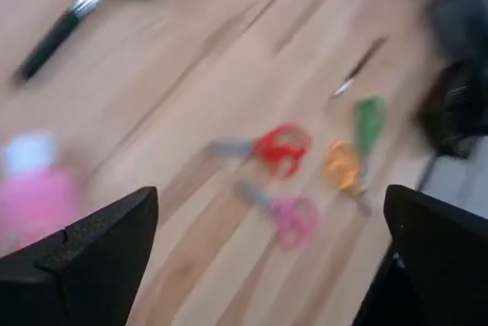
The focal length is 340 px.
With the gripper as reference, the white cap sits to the left.
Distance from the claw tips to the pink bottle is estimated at 17.1 centimetres.
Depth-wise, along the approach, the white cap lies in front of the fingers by 10.6 centimetres.
